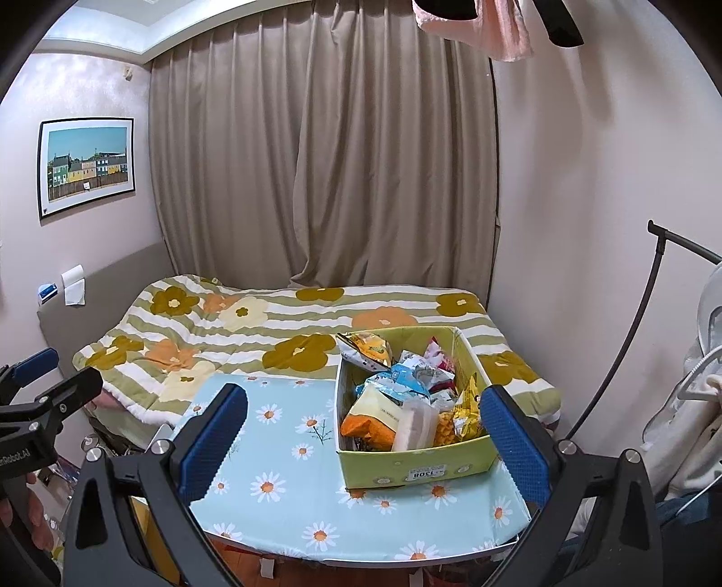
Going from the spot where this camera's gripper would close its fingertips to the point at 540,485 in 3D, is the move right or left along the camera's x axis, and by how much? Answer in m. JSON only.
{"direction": "right", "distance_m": 0.055}

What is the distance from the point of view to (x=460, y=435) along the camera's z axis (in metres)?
0.35

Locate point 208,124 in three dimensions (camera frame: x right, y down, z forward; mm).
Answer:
(-967, -1159, 1250)

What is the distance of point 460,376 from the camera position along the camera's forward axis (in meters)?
0.54

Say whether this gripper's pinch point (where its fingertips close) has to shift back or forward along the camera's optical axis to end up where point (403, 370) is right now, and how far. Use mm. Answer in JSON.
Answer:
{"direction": "forward", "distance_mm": 317}

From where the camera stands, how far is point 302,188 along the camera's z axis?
135.0cm

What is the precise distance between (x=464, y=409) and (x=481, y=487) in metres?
0.15

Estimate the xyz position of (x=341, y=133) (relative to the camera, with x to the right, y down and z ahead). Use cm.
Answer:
(-10.7, -93.7, 126.3)

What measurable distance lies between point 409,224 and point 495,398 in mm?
1514

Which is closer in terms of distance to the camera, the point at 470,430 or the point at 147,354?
the point at 470,430

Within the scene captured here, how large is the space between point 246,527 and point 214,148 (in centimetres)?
186.0

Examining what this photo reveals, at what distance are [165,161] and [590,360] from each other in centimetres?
246.0

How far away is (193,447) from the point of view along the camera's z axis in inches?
2.69

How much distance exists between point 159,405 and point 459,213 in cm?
171.3

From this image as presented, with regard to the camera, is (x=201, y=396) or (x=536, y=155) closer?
(x=201, y=396)

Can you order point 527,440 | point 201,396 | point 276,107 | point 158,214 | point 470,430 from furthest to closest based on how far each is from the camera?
point 158,214 > point 276,107 > point 201,396 > point 470,430 > point 527,440

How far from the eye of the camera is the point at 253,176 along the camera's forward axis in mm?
1432

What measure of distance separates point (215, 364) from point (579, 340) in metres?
1.36

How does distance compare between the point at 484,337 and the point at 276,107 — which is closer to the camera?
the point at 484,337

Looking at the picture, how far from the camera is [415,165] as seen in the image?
4.374ft

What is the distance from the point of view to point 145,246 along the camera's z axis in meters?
1.36

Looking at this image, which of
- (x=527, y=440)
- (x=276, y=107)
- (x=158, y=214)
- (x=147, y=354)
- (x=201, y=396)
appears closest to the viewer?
(x=527, y=440)

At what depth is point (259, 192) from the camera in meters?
1.48

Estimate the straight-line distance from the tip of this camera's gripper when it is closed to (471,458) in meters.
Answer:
0.33

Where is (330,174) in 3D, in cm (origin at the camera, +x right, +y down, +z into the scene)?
(-16.9, -72.4, 136.3)

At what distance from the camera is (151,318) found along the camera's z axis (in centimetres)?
112.2

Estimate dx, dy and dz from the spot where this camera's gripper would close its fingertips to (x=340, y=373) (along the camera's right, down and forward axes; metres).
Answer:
(-0.039, 0.076, 0.341)
